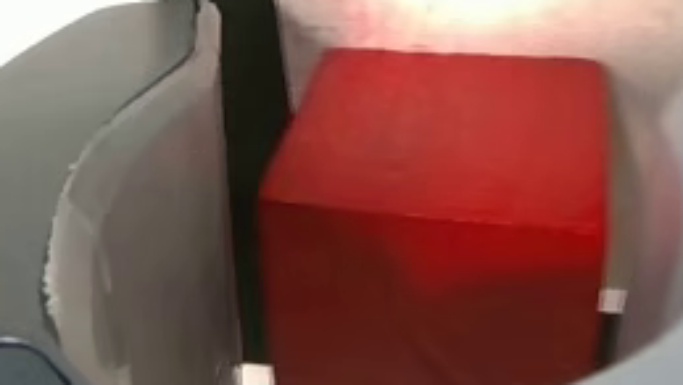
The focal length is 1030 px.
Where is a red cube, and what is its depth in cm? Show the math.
Location: (444, 230)
Opposite edges: (261, 228), (604, 240)
Apparent span = √((604 - 261)² + (240 - 228)²) = 343 px
Real span ≈ 3.9 cm
Depth = focal length · real span / apparent span = 1030 · 3.9 / 343 = 11.7 cm
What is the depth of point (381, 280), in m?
0.12
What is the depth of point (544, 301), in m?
0.12
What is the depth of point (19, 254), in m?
0.08
